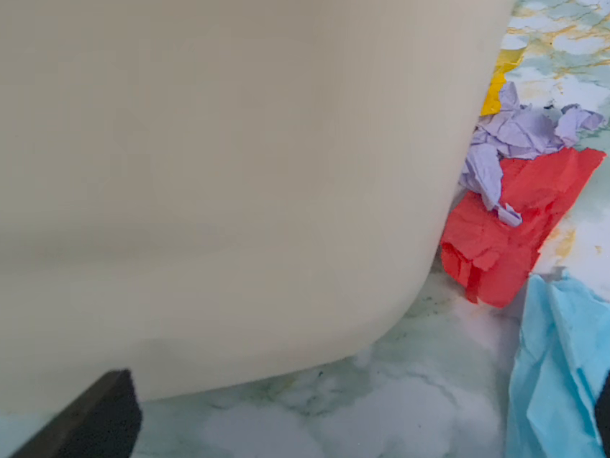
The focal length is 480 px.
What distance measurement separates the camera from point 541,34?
0.807 feet

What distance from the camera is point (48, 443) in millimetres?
87

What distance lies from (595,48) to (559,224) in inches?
4.42

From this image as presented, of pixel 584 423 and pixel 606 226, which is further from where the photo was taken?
pixel 606 226

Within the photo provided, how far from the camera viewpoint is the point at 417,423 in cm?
17.0

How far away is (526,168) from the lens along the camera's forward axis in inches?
8.04

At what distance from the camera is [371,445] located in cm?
16.9

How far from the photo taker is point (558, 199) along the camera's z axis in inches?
7.75

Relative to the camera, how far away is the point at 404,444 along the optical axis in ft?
0.55

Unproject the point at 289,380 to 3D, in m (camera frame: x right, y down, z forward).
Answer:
(-0.003, 0.046, 0.181)

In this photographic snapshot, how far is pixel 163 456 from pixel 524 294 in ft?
0.44

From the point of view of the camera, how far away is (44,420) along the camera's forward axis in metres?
0.19

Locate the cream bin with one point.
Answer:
[92, 16]

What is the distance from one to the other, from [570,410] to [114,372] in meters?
0.13

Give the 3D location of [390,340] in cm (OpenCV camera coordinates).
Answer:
(3.2, 3.5, 18.3)

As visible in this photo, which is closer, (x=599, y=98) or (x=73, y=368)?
(x=73, y=368)

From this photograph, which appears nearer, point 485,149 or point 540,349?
point 540,349

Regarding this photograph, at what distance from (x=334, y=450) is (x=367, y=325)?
4.0 cm
